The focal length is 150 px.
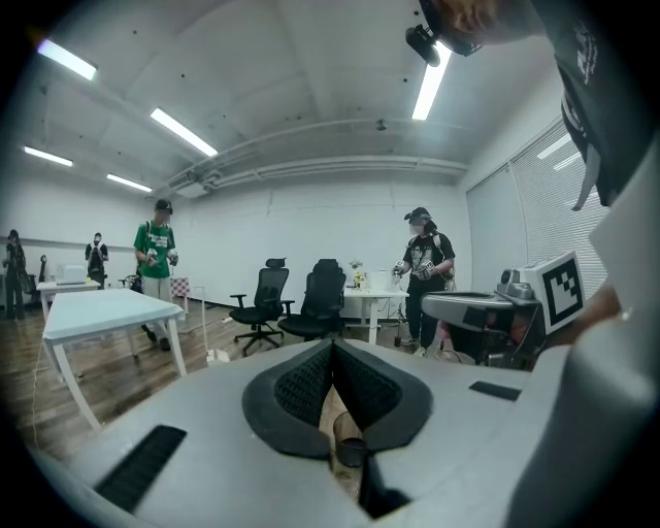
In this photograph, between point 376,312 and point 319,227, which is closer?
point 376,312

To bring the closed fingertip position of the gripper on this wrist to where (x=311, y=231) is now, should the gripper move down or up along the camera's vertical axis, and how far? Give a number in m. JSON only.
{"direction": "up", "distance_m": 0.625}

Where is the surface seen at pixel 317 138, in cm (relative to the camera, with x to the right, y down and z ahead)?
(-24.3, -221.1, 230.8)

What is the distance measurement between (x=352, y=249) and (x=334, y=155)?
5.982 feet

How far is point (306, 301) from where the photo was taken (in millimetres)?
1771

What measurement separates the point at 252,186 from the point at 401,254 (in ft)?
10.89

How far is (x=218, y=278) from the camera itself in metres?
2.98

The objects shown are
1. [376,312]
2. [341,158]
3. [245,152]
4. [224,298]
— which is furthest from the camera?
[224,298]

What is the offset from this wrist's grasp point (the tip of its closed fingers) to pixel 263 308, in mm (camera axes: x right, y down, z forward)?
(-870, 530, 1744)

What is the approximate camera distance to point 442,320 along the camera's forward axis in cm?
15.5

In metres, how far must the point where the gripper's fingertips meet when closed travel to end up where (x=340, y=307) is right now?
1.33

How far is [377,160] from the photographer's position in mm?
2058

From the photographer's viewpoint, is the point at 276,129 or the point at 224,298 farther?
the point at 224,298

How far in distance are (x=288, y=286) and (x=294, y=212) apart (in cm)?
136.9

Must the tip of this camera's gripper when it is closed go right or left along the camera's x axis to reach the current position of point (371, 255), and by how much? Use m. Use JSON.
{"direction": "right", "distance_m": 0.680}

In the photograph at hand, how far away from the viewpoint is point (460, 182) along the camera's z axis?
2.21 m

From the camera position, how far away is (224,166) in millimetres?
2725

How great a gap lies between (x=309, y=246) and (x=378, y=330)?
179.8cm

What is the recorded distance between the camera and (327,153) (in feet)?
8.51

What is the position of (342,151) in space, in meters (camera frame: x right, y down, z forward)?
(0.226, -2.115, 2.541)

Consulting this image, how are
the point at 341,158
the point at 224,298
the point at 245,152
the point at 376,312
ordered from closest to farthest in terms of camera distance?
the point at 376,312 < the point at 341,158 < the point at 245,152 < the point at 224,298

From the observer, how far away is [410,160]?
1.95m

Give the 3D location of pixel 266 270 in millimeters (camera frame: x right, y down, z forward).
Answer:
(-900, 103, 2079)

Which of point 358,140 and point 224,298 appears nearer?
point 358,140

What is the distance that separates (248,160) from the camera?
8.945ft

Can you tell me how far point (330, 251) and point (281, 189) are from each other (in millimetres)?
1629

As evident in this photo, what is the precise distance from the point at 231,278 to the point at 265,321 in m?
1.93
